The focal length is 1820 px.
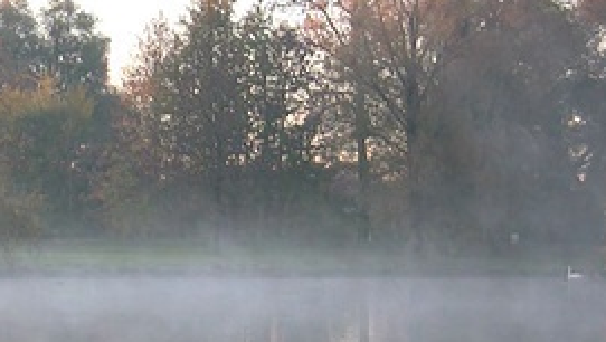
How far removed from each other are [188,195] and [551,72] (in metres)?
17.1

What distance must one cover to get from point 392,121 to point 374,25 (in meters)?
4.56

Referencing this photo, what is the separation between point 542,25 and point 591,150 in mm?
6173

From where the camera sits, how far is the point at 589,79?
67.7m

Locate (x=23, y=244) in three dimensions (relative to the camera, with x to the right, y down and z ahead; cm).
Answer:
(-1024, 269, 6632)

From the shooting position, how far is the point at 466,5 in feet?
212

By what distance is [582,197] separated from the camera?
68.8 m

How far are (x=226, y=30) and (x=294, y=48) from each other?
9.73 feet

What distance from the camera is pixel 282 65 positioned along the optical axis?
7612 cm

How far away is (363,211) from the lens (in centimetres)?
7397

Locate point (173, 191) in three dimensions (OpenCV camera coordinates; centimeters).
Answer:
(-536, 83, 7529)

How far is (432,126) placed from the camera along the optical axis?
66.6 m

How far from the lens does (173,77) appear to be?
246 feet

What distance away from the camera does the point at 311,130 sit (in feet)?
244

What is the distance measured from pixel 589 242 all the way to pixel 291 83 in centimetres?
1408

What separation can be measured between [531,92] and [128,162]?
60.3ft

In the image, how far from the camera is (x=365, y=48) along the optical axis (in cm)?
6565

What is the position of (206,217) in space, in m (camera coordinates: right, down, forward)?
(-4.00, 1.95, 75.89)
